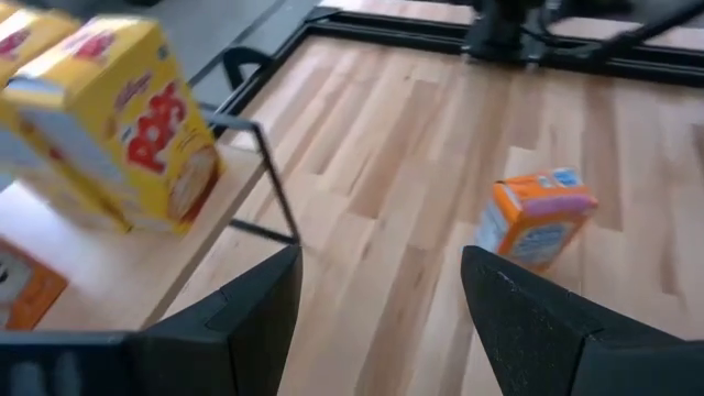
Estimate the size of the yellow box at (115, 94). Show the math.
Actual size ≈ 12.3 cm
Opposite edges: (62, 41), (210, 189)
Size in pixels = √((210 - 62)² + (189 - 41)²) = 209 px
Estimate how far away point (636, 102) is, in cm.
52.1
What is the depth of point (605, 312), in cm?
6.5
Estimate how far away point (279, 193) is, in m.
0.335
